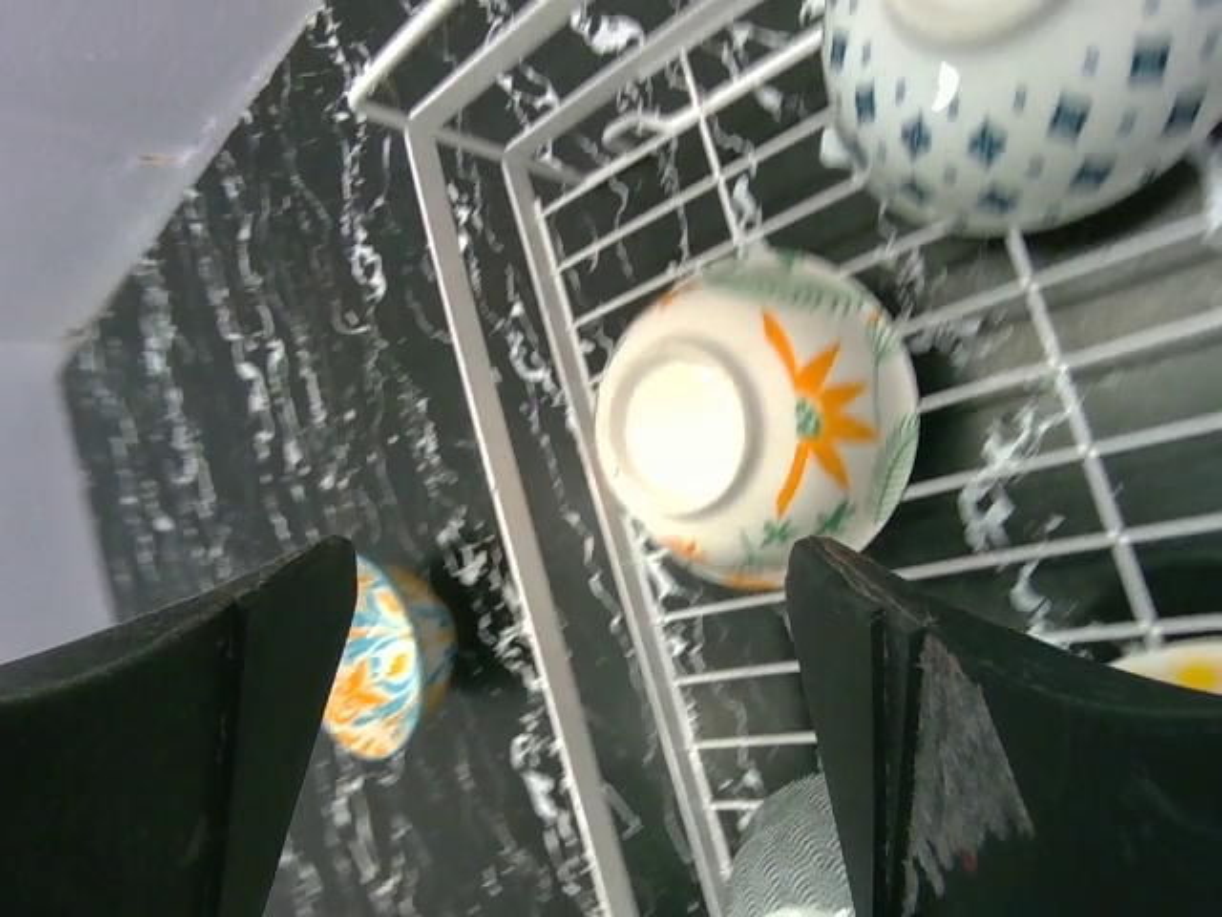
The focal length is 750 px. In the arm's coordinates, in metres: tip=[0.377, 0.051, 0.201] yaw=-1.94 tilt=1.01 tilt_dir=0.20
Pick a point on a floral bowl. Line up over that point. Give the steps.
Floral bowl: at (757, 425)
Going straight down, the gripper lands at: (789, 500)
Offset right in the picture: about -0.007 m
Offset up in the picture: about 0.022 m
Picture right, in the arm's axes = (cos(yaw), sin(yaw)) = (cos(-1.94), sin(-1.94)) = (-0.361, -0.933)
Picture up, in the arm's axes = (-sin(yaw), cos(yaw)) = (0.933, -0.361)
Move = offset right * picture right + offset up * picture up = -0.007 * (-0.361, -0.933) + 0.022 * (0.933, -0.361) = (0.023, -0.001) m
Goal = tip + move = (0.377, 0.051) + (0.023, -0.001) = (0.400, 0.050) m
Length of the move = sqrt(0.023^2 + (-0.001)^2) = 0.023 m
Lined up to begin with (within 0.02 m)? 0.023 >= 0.02, so no
